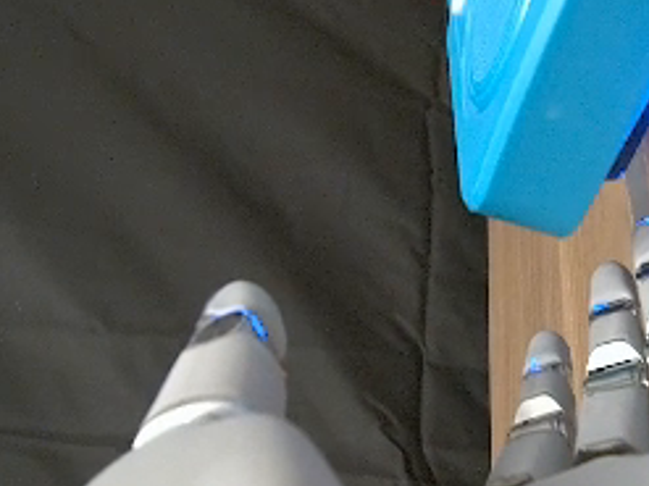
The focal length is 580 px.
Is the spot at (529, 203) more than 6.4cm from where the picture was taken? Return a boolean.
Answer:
true
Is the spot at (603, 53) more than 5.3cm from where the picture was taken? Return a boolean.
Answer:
true
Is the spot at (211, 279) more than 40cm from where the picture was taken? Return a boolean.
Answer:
true
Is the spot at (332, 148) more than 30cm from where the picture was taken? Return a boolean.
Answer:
true
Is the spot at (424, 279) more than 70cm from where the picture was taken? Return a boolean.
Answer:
false
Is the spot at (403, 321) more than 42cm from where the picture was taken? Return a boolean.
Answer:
true
